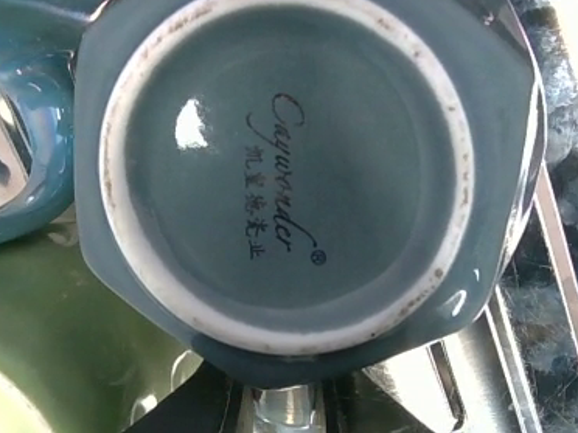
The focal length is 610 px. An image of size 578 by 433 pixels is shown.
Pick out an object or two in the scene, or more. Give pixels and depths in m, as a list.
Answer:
- grey-blue mug (291,138): 0.073 m

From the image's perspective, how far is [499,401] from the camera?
19.6 cm

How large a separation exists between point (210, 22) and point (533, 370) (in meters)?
0.166

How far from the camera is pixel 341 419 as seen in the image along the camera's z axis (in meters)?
0.087

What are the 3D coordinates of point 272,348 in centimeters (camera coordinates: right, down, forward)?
(-0.2, 1.7, 7.7)

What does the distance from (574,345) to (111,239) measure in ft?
0.531

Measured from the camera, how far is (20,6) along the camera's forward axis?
0.428 ft

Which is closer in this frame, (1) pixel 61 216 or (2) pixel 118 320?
(2) pixel 118 320

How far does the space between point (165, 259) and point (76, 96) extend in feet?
0.075

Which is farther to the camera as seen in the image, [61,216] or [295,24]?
[61,216]

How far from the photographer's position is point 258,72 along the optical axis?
2.81 inches

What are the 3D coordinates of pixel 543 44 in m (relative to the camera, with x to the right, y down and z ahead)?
(0.070, -0.047, 0.171)

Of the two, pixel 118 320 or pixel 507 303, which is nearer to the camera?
pixel 118 320

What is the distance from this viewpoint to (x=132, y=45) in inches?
2.85

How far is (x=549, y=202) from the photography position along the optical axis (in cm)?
18.0

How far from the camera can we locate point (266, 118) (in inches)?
2.86

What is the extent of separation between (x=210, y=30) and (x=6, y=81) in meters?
0.117

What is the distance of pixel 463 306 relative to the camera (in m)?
0.077
